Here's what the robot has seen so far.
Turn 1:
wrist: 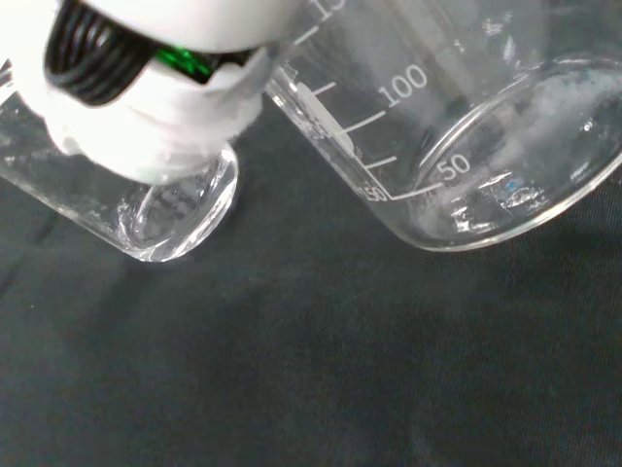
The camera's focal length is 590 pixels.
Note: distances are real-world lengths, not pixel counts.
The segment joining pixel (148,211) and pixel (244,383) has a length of 87 mm.
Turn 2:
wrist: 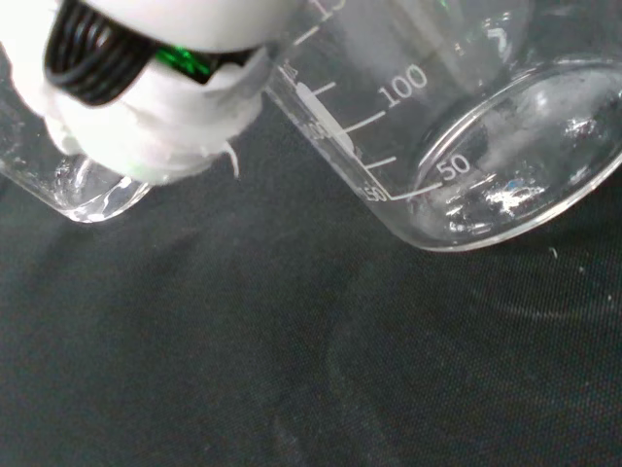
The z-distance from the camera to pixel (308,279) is 161 mm.
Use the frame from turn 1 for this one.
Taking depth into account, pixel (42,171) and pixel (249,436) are 114 mm apart.
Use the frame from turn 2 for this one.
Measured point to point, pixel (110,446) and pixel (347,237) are 87 mm apart.
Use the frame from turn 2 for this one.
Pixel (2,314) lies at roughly 237 mm from the camera.
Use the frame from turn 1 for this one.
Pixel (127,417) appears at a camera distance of 212 mm.
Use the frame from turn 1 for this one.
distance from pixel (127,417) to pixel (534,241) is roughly 149 mm
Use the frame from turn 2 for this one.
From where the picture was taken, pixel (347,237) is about 163 mm away.
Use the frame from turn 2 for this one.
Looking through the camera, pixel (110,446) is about 165 mm away.
